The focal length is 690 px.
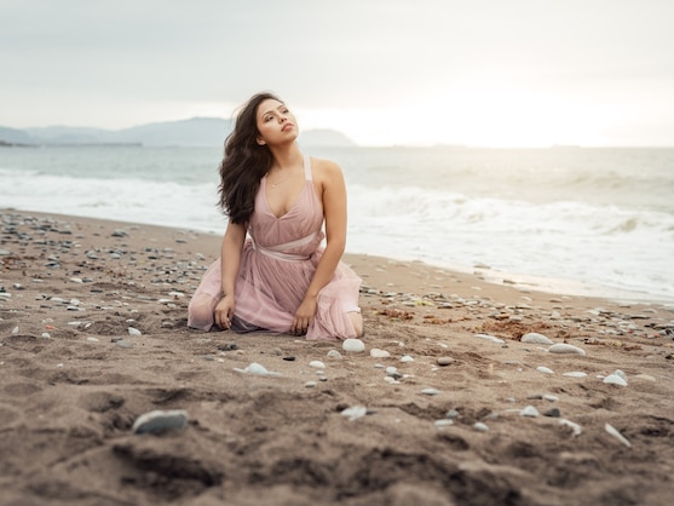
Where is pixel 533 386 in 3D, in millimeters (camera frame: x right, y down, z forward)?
(1016, 693, 3568)

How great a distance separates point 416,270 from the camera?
8.86m

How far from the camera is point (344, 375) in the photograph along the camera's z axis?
3.55m

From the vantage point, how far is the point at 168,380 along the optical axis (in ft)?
10.6

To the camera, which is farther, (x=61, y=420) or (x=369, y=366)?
(x=369, y=366)

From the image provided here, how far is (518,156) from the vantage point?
56.1 meters

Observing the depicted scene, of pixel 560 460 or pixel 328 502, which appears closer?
pixel 328 502

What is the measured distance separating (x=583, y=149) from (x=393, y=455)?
8147cm

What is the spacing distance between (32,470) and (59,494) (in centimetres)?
21

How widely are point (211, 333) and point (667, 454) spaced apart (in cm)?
293

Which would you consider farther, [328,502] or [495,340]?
[495,340]

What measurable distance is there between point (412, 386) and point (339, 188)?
5.85 feet

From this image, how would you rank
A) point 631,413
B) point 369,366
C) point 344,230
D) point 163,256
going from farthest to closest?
point 163,256 → point 344,230 → point 369,366 → point 631,413

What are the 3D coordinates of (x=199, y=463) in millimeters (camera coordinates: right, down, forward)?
(-460, 700, 2299)

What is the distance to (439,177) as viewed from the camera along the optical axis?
27966 millimetres

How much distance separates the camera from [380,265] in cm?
915

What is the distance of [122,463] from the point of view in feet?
7.55

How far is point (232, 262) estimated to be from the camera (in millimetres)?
4929

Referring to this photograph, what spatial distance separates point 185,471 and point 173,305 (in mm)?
3485

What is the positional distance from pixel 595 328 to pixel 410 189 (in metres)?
15.9

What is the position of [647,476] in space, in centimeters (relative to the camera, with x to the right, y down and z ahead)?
(109, 78, 241)

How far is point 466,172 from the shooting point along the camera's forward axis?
29.7 metres

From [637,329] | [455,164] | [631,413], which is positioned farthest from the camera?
[455,164]
